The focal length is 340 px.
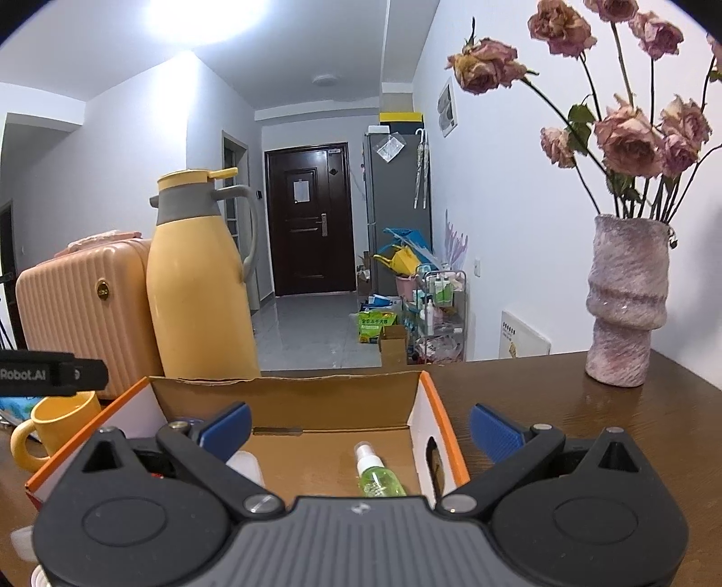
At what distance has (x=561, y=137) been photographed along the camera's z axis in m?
0.360

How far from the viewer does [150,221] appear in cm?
231.5

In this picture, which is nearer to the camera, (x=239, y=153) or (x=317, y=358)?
(x=317, y=358)

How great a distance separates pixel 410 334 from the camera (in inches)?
92.27

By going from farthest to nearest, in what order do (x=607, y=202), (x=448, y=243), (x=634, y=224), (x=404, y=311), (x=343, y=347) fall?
(x=343, y=347) → (x=404, y=311) → (x=448, y=243) → (x=607, y=202) → (x=634, y=224)

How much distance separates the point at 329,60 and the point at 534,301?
3.137 m

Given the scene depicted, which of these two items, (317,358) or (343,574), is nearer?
(343,574)

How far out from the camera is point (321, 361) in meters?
2.593

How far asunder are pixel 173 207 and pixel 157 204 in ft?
0.155

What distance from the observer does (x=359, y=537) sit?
0.048 metres

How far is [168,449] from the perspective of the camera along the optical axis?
7.1cm

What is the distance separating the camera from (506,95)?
39.80 inches

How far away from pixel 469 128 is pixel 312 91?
2881 mm

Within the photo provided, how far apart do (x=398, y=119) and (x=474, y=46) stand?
2923 millimetres

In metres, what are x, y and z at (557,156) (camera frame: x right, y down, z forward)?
(0.283, -0.245, 0.382)

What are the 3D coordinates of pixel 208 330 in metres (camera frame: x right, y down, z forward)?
(-0.189, 0.006, 0.385)

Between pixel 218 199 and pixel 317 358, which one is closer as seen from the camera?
pixel 218 199

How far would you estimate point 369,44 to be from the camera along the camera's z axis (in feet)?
7.591

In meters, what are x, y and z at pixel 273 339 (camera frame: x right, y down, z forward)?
(-0.840, 0.133, 3.111)

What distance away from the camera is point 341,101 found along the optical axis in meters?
3.762

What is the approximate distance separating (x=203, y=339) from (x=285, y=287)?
4.420 m

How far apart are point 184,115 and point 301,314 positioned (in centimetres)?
250.4

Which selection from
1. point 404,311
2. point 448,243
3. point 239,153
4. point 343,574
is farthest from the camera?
point 239,153
